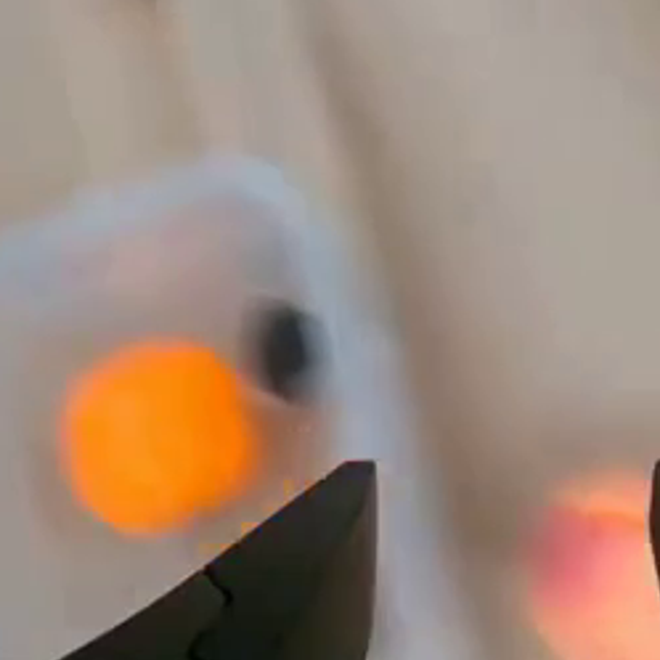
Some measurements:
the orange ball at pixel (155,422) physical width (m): 0.052
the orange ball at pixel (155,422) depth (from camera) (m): 0.229
